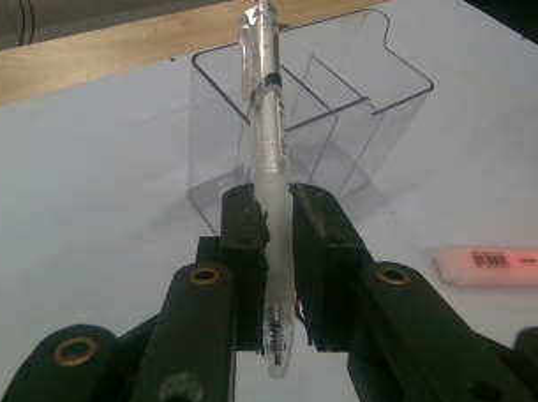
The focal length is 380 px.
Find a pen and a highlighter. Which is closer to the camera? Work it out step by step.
Pen: pixel (258, 29), depth ≈ 16.2 cm
Highlighter: pixel (477, 267), depth ≈ 23.3 cm
Compare the depths: 16.2 < 23.3
Closer to the camera: pen
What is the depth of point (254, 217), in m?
0.09
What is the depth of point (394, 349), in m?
0.06
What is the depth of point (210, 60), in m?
0.18
